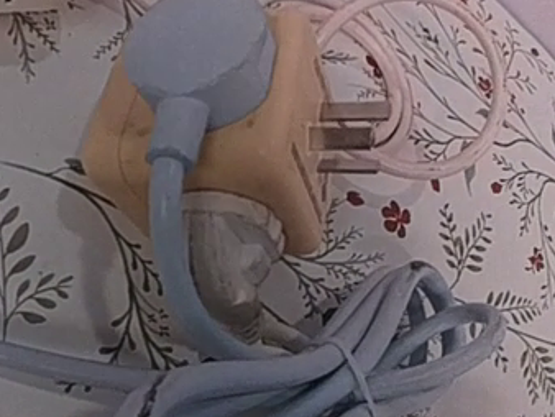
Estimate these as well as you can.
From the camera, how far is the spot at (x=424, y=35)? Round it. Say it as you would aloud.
thirty-one centimetres
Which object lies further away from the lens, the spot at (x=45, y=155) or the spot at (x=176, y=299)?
the spot at (x=45, y=155)
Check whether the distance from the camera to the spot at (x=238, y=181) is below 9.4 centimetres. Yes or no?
no
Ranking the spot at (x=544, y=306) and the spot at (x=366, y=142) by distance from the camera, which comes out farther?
the spot at (x=544, y=306)
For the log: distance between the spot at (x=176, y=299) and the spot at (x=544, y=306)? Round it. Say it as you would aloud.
twenty-four centimetres
